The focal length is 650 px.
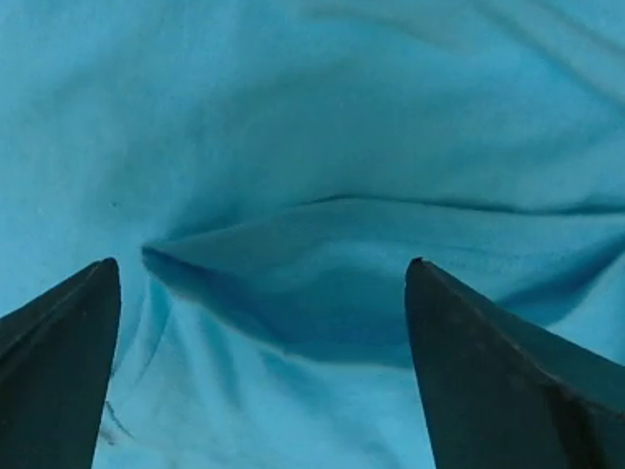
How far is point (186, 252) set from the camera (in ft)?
0.617

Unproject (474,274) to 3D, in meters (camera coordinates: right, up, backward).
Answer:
(0.046, -0.011, -0.189)

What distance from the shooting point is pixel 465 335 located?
0.110 meters

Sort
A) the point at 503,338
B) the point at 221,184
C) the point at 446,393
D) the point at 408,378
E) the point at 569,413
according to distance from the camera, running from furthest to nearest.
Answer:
the point at 408,378
the point at 221,184
the point at 446,393
the point at 503,338
the point at 569,413

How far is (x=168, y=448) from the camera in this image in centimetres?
22.2

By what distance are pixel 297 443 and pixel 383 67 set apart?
0.126 meters

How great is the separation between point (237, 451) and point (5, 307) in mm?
89

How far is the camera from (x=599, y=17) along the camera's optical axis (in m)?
0.158

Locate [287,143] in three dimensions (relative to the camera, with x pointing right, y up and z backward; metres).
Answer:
(-0.007, 0.024, -0.173)

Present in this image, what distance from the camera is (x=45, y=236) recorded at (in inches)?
7.35

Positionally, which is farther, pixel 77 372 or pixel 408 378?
pixel 408 378

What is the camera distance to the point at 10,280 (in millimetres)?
194

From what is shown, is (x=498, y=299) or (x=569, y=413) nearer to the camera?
(x=569, y=413)

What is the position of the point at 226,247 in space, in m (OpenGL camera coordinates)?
(-0.025, -0.004, -0.187)

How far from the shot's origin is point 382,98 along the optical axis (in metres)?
0.167

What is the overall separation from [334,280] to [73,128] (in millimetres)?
85

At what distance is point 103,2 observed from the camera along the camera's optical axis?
157mm

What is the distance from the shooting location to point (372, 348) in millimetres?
202

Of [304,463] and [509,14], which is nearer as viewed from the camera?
[509,14]

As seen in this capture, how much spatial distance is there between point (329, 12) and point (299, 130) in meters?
0.031

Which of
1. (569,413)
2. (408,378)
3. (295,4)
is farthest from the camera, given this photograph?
(408,378)

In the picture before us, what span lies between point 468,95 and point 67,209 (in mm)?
115

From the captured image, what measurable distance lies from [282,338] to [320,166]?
0.057m
